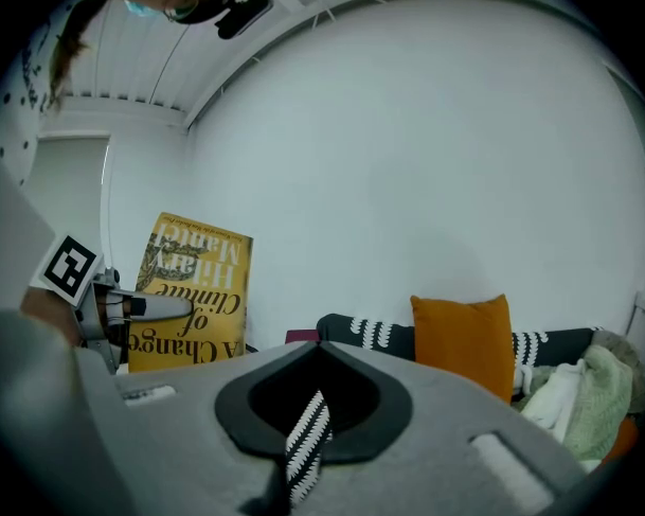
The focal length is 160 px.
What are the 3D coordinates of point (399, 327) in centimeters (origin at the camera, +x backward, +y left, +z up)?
(-59.8, -32.3, -28.9)

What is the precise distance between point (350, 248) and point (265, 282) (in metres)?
0.614

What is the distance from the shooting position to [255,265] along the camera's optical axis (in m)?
1.028

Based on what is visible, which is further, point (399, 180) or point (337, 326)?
point (337, 326)

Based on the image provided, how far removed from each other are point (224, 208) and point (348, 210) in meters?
1.060

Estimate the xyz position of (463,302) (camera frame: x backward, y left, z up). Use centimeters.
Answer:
(-48.7, -53.9, -16.6)

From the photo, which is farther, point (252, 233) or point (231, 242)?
point (252, 233)

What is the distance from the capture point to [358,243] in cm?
67.7

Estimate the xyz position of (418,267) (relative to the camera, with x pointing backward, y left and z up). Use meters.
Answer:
(-0.567, -0.372, -0.035)

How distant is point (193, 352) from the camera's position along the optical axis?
16.1 centimetres

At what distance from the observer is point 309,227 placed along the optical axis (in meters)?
0.787

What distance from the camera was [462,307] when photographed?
0.419 metres

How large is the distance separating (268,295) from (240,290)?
82.4 centimetres

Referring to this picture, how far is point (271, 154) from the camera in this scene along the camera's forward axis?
33.66 inches

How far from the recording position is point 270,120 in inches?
32.71

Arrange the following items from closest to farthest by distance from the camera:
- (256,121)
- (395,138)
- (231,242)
(231,242), (395,138), (256,121)

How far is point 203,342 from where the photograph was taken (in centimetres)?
17.6

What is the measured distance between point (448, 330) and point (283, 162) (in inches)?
41.75

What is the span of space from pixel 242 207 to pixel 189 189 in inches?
53.16

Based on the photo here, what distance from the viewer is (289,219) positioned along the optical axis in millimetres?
841

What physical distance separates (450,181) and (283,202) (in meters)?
0.783

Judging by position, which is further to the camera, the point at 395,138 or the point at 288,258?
the point at 288,258

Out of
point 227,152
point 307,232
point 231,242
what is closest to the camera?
point 231,242
